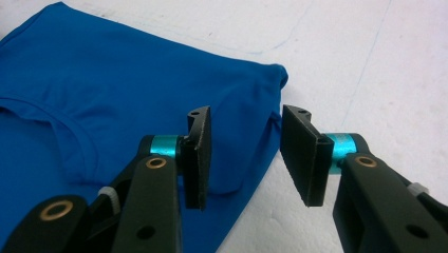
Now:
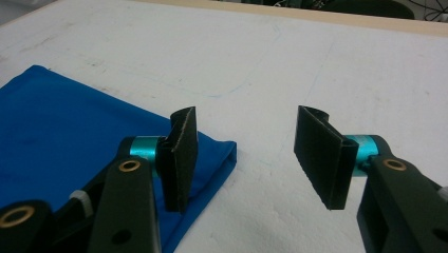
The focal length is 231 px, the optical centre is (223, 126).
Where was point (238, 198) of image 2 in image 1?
hidden
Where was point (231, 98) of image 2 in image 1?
[276, 55]
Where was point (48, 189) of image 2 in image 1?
[65, 155]
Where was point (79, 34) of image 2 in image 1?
out of view
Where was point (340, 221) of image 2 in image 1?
hidden
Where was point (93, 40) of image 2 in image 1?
out of view
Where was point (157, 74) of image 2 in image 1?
[182, 26]
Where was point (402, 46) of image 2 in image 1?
out of view
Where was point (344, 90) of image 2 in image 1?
[415, 48]
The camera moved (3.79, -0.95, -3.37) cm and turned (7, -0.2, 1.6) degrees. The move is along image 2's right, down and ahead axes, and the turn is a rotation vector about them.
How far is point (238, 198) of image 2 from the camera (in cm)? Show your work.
Match in image 1: hidden, so can't triangulate
Estimated depth ≈ 17.2 cm
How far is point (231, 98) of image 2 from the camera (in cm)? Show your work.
Match in image 1: (276, 55)
Lens distortion: small
Without the rotation = (276, 55) rotated by (-7, 0.2, -1.6) degrees = (274, 83)
Parallax in x = 274 − 231 = 43 px
Pixels from centre = 274 − 223 = 51 px
Depth = (focal length × move right − pixels from centre × move ahead) ÷ parallax = (231 × 3.79 − 51 × (-3.37)) ÷ 43 = (875.49 − (-171.87)) ÷ 43 = 1047.36 ÷ 43 = 24.4 cm
